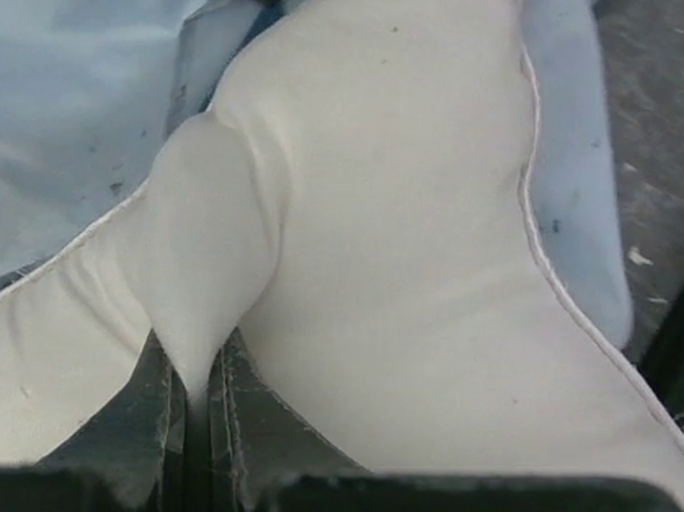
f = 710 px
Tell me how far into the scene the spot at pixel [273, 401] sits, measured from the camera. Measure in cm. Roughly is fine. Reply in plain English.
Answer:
The distance from the camera to the spot at pixel [273, 401] is 10 centimetres.
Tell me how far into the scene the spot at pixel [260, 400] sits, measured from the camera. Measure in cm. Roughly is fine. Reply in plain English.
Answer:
The distance from the camera to the spot at pixel [260, 400] is 10 centimetres.
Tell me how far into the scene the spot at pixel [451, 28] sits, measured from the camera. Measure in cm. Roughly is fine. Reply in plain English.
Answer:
The distance from the camera to the spot at pixel [451, 28] is 18 centimetres.
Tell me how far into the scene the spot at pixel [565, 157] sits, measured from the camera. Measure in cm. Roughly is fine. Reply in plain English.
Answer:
The distance from the camera to the spot at pixel [565, 157] is 34 centimetres.
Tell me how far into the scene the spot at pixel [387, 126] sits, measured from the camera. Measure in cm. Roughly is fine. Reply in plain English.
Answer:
The distance from the camera to the spot at pixel [387, 126] is 17 centimetres.
